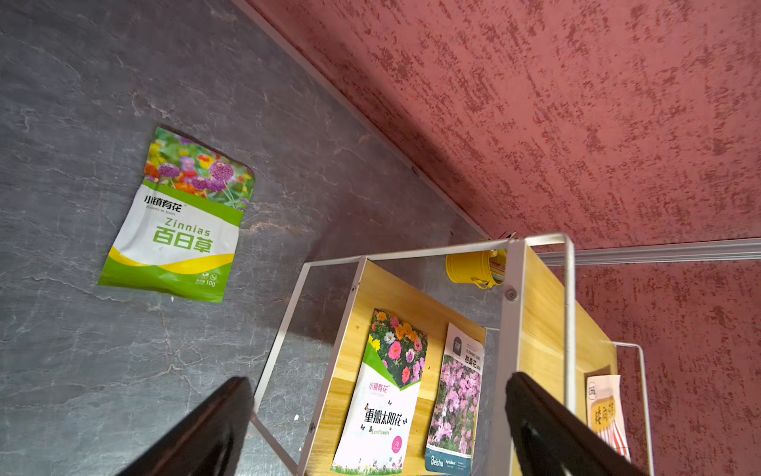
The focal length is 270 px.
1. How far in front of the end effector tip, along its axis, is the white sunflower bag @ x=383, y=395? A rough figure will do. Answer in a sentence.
The approach depth from the fingertips to the white sunflower bag @ x=383, y=395 is about 5 in.
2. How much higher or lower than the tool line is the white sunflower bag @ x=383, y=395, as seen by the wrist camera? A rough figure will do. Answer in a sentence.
In the tool frame, the up-or-down offset from the tool line to the white sunflower bag @ x=383, y=395 is 8 in down.
